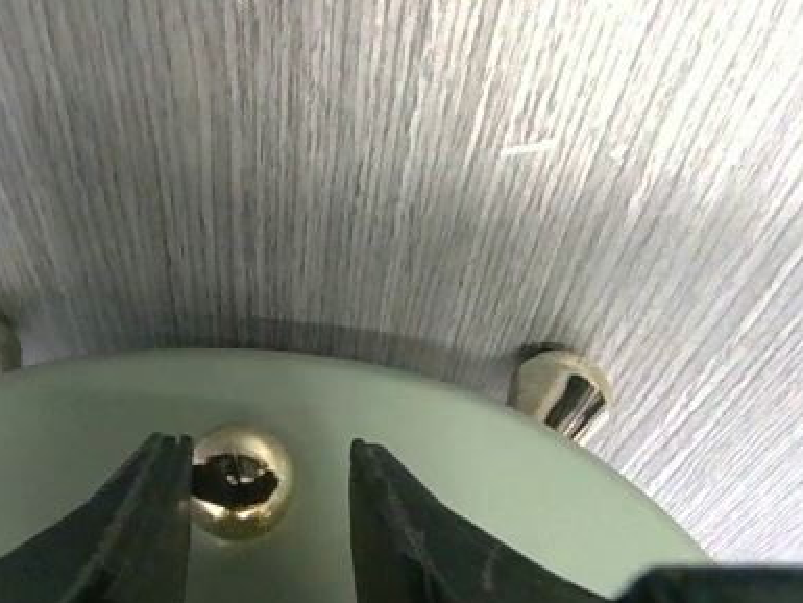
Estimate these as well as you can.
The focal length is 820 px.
If I'm looking into the lens and want the shiny metal knob at (242, 480) moved next to the pale green disc at (38, 474), do I move it to my right or left? Answer: Right.
If a gripper meant to grasp the rightmost of the shiny metal knob at (242, 480) or the pale green disc at (38, 474) in the image slipped onto the other one, which did it end up grasping? Answer: The pale green disc.
